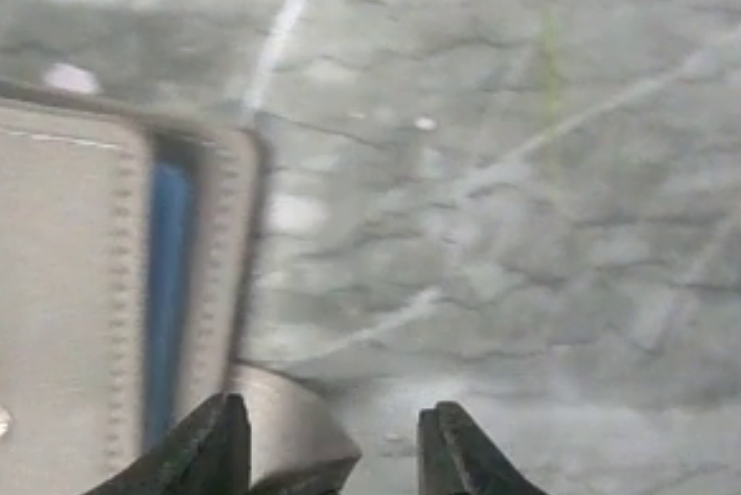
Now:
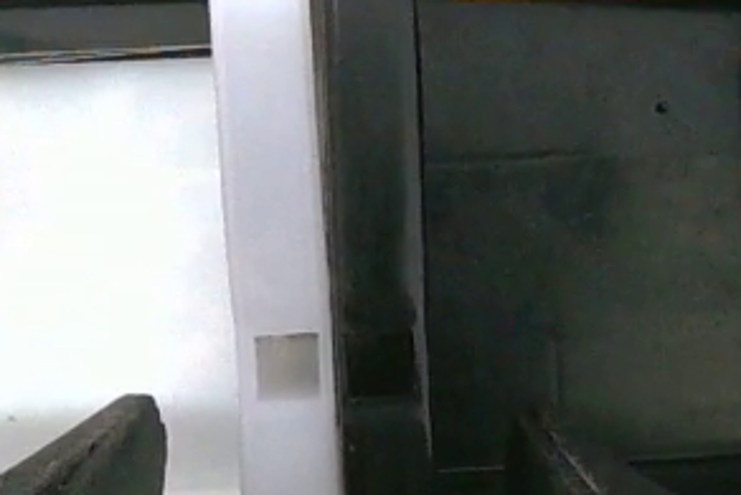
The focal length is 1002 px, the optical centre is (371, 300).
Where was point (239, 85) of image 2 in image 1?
out of view
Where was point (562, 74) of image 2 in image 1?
out of view
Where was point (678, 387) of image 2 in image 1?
out of view
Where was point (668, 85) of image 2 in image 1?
out of view
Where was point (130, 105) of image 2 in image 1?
out of view
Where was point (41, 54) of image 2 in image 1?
out of view
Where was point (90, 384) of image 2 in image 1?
out of view
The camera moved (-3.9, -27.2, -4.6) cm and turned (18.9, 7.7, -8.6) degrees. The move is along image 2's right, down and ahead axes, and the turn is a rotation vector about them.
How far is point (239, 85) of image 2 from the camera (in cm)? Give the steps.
In image 1: out of view, so can't triangulate
Depth by eye ≈ 10.2 cm
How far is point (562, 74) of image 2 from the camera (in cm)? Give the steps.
In image 1: out of view, so can't triangulate
Depth by eye ≈ 17.8 cm
